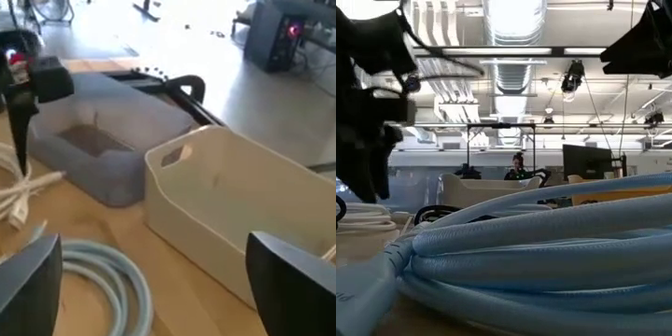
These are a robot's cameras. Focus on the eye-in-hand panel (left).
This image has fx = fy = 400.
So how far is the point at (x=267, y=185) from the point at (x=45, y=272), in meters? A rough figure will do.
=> approx 0.41 m
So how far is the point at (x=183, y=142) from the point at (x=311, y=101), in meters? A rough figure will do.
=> approx 2.91 m
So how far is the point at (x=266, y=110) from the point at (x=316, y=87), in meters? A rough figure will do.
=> approx 0.77 m
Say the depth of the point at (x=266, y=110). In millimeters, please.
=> Depth: 2876 mm.
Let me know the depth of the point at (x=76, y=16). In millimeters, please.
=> About 4057 mm from the camera.
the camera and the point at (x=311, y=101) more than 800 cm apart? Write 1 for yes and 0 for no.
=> 0
